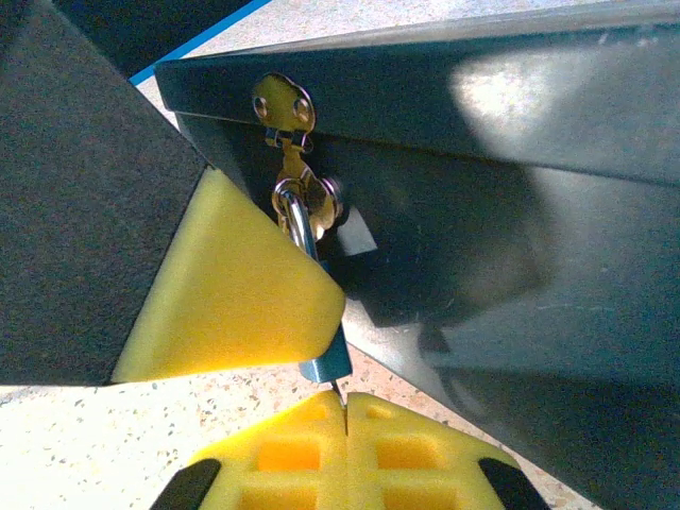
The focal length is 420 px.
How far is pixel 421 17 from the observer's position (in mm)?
357

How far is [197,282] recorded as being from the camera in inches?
2.43

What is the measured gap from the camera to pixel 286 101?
85 mm

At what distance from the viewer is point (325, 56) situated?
7.3 cm

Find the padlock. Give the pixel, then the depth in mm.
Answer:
(325,367), 89 mm

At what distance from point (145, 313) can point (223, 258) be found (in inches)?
0.54

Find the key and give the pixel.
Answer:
(339,391)

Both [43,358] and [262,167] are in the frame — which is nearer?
[43,358]

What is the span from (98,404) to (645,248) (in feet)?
0.787

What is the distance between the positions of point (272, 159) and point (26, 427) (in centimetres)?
21.8

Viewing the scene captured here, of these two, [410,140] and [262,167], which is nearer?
[410,140]

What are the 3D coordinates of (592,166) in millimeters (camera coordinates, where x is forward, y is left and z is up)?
(51, -31, 12)

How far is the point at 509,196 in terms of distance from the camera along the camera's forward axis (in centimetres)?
6.6

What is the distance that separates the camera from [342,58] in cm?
7.1

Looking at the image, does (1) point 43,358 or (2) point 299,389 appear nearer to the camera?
(1) point 43,358

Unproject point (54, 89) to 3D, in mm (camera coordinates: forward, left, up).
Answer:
(56, 39, 23)

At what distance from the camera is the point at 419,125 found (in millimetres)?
66

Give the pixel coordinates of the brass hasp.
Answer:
(283, 108)

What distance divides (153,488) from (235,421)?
0.140 ft

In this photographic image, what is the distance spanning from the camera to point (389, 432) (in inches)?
2.83
